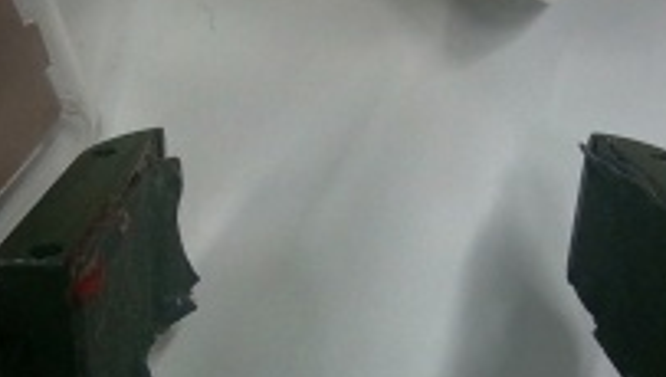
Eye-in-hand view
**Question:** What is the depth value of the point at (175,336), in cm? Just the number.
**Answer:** 10.9

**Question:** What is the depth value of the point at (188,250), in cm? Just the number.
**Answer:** 11.6

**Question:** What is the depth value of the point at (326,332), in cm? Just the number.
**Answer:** 11.0

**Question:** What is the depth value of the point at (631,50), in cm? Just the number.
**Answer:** 14.2

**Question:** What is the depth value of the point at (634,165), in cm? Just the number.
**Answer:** 8.5

